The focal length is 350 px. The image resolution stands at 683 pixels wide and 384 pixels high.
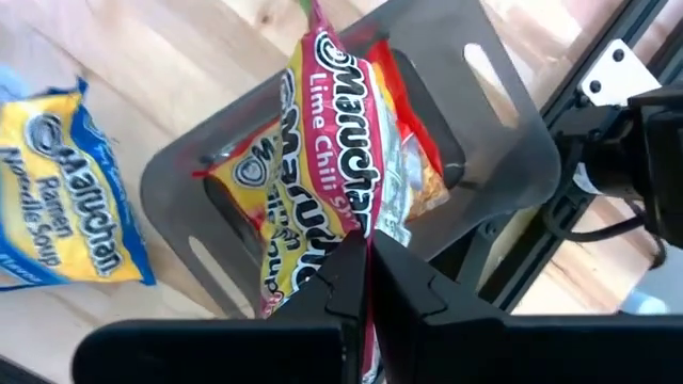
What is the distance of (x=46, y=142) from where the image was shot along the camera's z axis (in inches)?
6.42

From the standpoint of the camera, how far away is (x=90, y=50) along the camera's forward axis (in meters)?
0.217

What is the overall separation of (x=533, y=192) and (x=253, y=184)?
170 mm

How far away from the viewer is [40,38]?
0.694ft

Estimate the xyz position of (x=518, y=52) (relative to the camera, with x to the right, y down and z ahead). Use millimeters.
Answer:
(141, -107, 270)

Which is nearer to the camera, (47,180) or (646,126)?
(47,180)

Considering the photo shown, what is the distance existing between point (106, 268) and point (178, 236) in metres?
0.048

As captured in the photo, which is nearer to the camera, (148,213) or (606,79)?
(148,213)

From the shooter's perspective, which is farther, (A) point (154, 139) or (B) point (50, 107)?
(A) point (154, 139)

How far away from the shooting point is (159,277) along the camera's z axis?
0.787ft

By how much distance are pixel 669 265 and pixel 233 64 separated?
16.31 inches

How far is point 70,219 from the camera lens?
180mm

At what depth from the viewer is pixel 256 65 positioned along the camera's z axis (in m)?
0.236

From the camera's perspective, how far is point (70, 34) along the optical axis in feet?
0.703

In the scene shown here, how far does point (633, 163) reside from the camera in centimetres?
20.2

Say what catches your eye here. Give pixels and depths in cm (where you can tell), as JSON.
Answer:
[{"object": "red ramen packet", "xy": [347, 149], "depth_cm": 10.6}, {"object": "grey bin", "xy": [512, 139]}]

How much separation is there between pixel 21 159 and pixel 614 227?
371 millimetres

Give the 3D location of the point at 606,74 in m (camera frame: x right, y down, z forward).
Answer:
(0.201, -0.087, 0.257)
